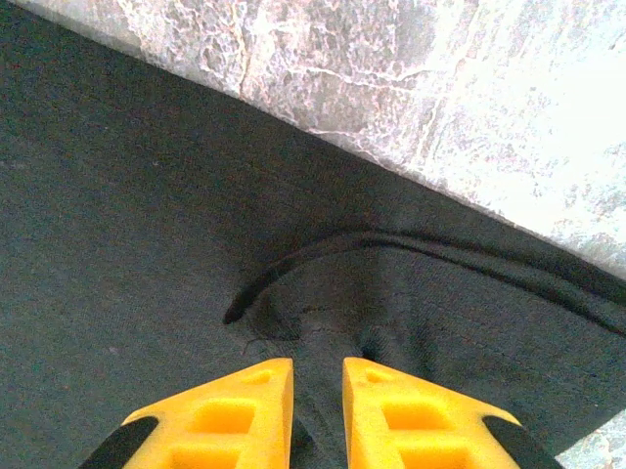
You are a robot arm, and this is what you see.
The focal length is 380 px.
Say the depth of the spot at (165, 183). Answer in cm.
11.0 centimetres
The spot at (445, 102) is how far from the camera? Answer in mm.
93 millimetres
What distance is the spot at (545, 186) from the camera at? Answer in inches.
3.9 inches
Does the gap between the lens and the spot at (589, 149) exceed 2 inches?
yes
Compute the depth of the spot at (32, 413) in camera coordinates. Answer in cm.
16.6 centimetres
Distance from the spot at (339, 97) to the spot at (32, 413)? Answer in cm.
18.7 centimetres
